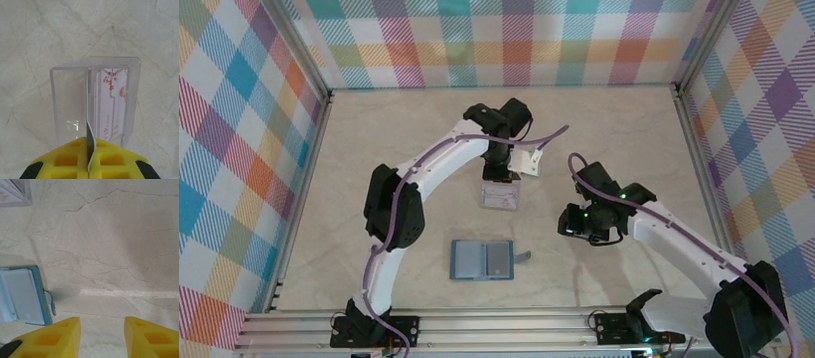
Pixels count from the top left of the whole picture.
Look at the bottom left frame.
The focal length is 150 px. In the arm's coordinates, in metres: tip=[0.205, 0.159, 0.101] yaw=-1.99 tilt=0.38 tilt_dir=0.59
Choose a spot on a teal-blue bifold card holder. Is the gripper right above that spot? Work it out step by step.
Teal-blue bifold card holder: pixel (38, 276)
Spot straight below the gripper: (126, 279)
Gap right in the image ≈ -0.131 m
Gap up in the image ≈ -0.007 m, ignoring height (the point only appears above the landing spot because of the viewpoint)
Image right, in the arm's axes = (cos(yaw), sin(yaw)) = (cos(-1.99), sin(-1.99)) = (-0.407, -0.913)
Image up, in the arm's axes = (-sin(yaw), cos(yaw)) = (0.913, -0.407)
Move = gap right * image right + gap up * image up = -0.131 * (-0.407, -0.913) + (-0.007) * (0.913, -0.407) = (0.047, 0.122) m
Goal = tip + move = (0.205, 0.159) + (0.047, 0.122) = (0.252, 0.281) m
Distance to move = sqrt(0.047^2 + 0.122^2) = 0.131 m
Lined up (within 0.02 m)? 0.131 >= 0.02, so no
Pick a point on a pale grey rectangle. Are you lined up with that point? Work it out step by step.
Pale grey rectangle: pixel (19, 294)
Spot straight below the gripper: (126, 279)
Gap right in the image ≈ -0.171 m
Gap up in the image ≈ -0.041 m
Image right, in the arm's axes = (cos(yaw), sin(yaw)) = (cos(-1.99), sin(-1.99)) = (-0.407, -0.913)
Image up, in the arm's axes = (-sin(yaw), cos(yaw)) = (0.913, -0.407)
Move = gap right * image right + gap up * image up = -0.171 * (-0.407, -0.913) + (-0.041) * (0.913, -0.407) = (0.032, 0.173) m
Goal = tip + move = (0.205, 0.159) + (0.032, 0.173) = (0.237, 0.332) m
Distance to move = sqrt(0.032^2 + 0.173^2) = 0.176 m
Lined up (within 0.02 m)? 0.176 >= 0.02, so no
